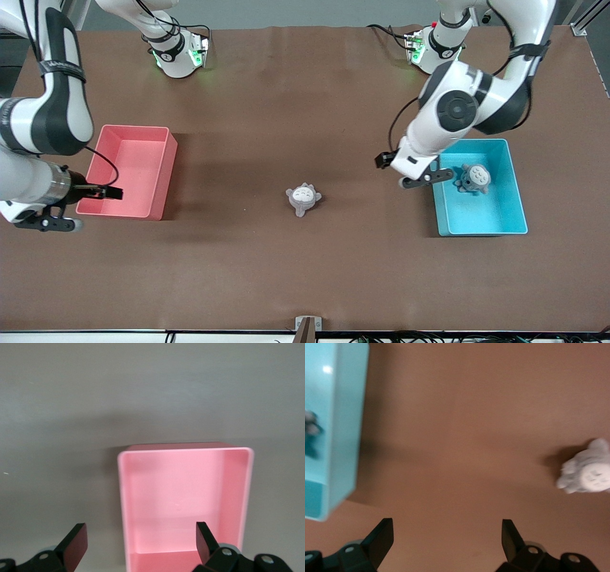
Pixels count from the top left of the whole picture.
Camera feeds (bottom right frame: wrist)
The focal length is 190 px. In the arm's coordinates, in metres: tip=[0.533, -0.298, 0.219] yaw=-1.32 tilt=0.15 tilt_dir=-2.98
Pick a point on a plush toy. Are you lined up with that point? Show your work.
Plush toy: pixel (587, 474)
Where the gripper would land: (455, 463)
Error right in the image ≈ 0.229 m
Error up in the image ≈ -0.004 m
Image right, in the arm's axes = (cos(yaw), sin(yaw)) = (cos(-1.32), sin(-1.32)) = (0.248, -0.969)
Image up, in the arm's axes = (-sin(yaw), cos(yaw)) = (0.969, 0.248)
Move = error right × image right + error up × image up = 0.229 × (0.248, -0.969) + (-0.004) × (0.969, 0.248) = (0.053, -0.223) m
New position = tip + move = (0.533, -0.298) + (0.053, -0.223) = (0.586, -0.521) m
Length of the move = √(0.053² + (-0.223)²) = 0.229 m
Lined up (within 0.02 m)? 0.229 ≥ 0.02, so no
